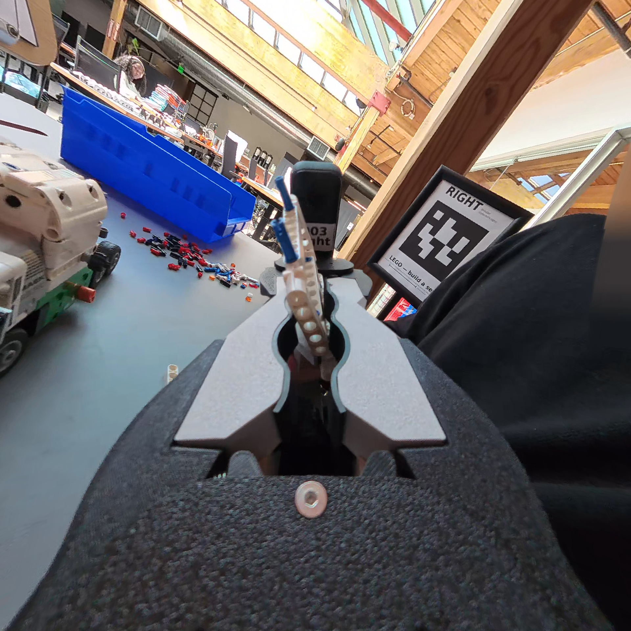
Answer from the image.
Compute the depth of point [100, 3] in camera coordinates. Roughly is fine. about 497 centimeters
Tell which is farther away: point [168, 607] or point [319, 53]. point [319, 53]
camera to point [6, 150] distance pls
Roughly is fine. about 14 centimeters
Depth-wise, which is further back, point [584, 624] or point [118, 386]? point [118, 386]
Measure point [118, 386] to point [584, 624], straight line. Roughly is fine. about 22 centimeters
